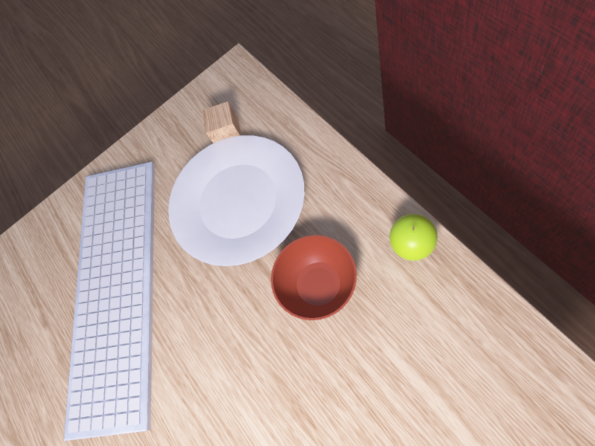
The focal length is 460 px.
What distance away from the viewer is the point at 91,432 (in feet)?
2.119

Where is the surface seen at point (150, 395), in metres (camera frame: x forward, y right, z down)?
(0.657, -0.212, 0.249)

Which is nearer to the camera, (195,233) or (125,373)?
(125,373)

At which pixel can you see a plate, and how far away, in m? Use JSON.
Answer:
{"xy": [236, 201], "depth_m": 0.744}

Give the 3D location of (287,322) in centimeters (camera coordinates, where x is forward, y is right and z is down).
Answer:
(65.6, -1.4, 14.4)

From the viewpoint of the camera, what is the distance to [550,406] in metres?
0.548

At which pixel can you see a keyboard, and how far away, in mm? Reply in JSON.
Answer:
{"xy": [113, 307], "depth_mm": 708}

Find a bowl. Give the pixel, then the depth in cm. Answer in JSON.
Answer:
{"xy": [313, 277], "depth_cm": 66.8}

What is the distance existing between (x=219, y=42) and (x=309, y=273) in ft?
4.935

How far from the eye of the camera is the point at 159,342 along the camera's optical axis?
688mm

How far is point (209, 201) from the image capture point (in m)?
0.755

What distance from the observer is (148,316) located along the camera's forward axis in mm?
694

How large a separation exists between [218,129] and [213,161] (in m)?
0.056

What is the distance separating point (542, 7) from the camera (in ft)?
2.304

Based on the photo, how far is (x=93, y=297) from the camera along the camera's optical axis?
72.2 cm

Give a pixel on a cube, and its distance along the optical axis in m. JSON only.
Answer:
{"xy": [221, 122], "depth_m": 0.755}

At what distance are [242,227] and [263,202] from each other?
0.053 metres

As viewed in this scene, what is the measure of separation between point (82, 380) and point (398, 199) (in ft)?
1.782

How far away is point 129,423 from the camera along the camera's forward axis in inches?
25.03

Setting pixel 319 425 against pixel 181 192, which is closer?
pixel 319 425
